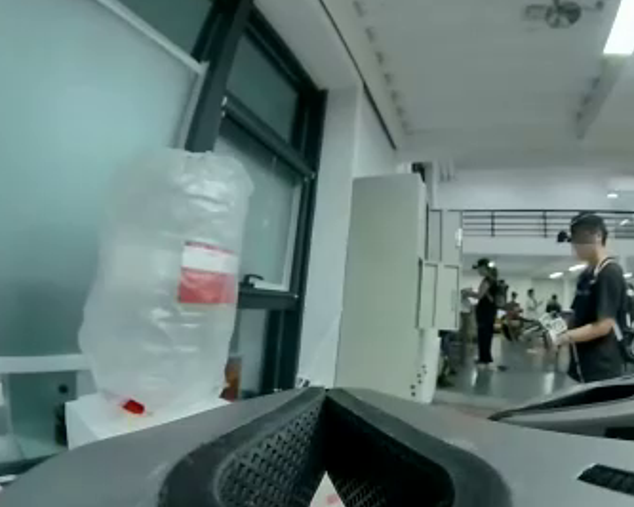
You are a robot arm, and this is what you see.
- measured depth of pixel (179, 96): 102.7 cm
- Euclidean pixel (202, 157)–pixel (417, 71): 223.7 cm
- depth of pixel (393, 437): 7.1 cm
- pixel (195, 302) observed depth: 44.3 cm
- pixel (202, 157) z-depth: 44.7 cm
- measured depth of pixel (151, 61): 88.6 cm
